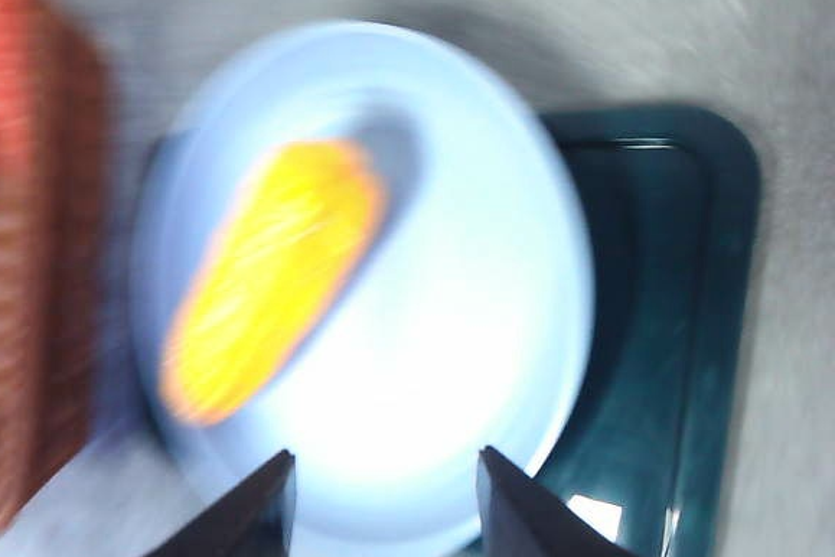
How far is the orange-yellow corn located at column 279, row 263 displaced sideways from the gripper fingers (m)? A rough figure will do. 0.04 metres to the left
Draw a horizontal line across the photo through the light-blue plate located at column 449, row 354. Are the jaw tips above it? nope
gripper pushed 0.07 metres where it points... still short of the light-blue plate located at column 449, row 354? yep
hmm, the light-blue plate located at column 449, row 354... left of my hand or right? right
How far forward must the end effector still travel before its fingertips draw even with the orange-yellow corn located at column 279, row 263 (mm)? approx. 110 millimetres
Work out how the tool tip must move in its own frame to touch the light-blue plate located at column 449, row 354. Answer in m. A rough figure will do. 0.02 metres to the right, 0.03 metres down, 0.11 metres forward
